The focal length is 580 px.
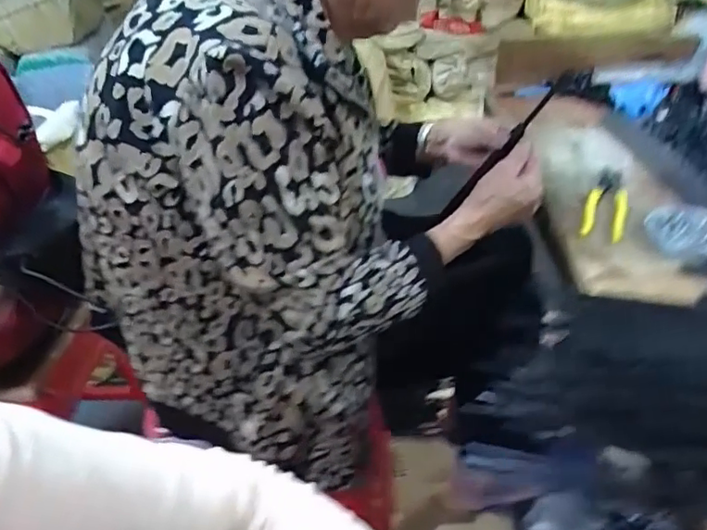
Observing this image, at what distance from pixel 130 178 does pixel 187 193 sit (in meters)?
0.09

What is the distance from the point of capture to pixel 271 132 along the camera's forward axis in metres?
0.52

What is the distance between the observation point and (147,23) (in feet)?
1.77

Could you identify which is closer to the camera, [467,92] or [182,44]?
[182,44]

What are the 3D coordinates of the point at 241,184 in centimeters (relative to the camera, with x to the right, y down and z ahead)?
(-9.9, -7.1, 52.2)

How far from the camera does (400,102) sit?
2380 mm

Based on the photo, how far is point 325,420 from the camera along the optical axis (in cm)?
69.9

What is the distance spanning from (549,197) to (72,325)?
66.5 centimetres

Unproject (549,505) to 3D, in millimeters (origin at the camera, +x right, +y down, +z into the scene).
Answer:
(326, 399, 932)

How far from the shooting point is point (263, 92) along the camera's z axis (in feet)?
1.67

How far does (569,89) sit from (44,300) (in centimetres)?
91.4

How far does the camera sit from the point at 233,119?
50.9 cm

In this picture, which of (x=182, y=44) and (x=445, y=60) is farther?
(x=445, y=60)

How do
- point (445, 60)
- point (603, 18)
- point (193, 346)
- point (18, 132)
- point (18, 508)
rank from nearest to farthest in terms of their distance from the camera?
point (18, 508) → point (193, 346) → point (18, 132) → point (603, 18) → point (445, 60)

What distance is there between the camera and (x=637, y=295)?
0.56 m

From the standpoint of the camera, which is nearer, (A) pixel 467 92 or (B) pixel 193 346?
(B) pixel 193 346

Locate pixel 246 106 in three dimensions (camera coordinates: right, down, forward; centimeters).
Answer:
(-9.1, -13.6, 50.7)

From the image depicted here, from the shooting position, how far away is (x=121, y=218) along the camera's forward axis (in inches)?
24.87

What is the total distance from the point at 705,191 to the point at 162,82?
0.63m

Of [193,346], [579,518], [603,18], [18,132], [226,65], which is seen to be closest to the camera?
[226,65]

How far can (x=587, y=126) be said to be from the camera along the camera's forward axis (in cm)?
89.9

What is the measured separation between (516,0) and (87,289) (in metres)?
1.83

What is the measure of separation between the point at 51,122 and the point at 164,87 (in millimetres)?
1035
